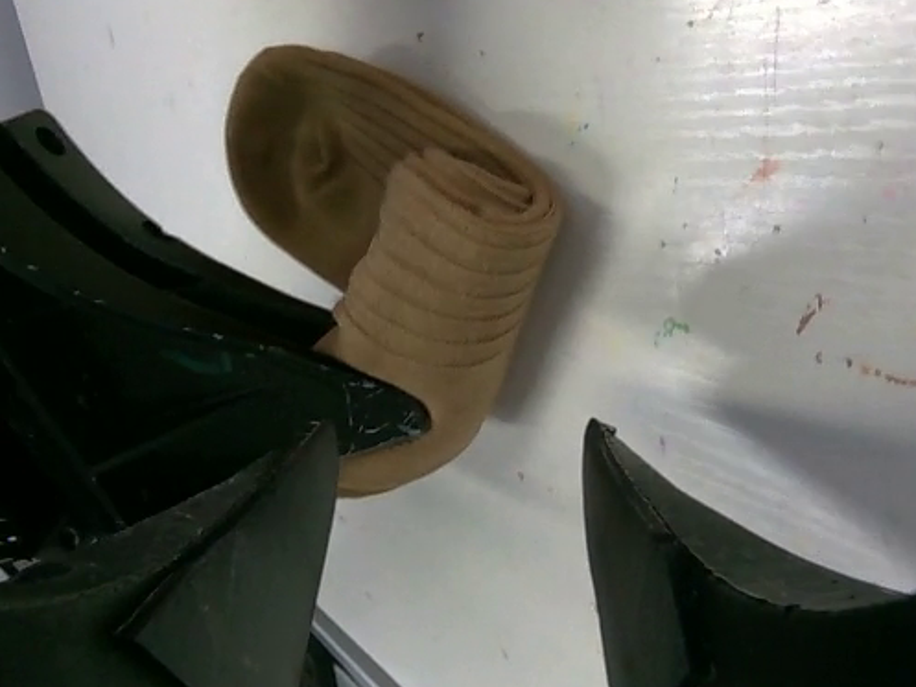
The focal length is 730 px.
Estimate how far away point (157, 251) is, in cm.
17.8
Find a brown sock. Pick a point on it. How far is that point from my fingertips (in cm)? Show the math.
Where the fingertips would meet: at (456, 445), depth ≈ 14.9 cm
Brown sock: at (391, 194), depth ≈ 17.4 cm
Forward = object depth − fingertip depth = 17.4 − 14.9 = 2.5 cm
Right of the fingertips ≈ -1.7 cm
Down from the fingertips ≈ -5.7 cm
Distance = √(forward² + right² + down²) = √(2.5² + (-1.7)² + (-5.7)²) = 6.5 cm
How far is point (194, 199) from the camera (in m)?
0.36
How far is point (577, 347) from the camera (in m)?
0.18
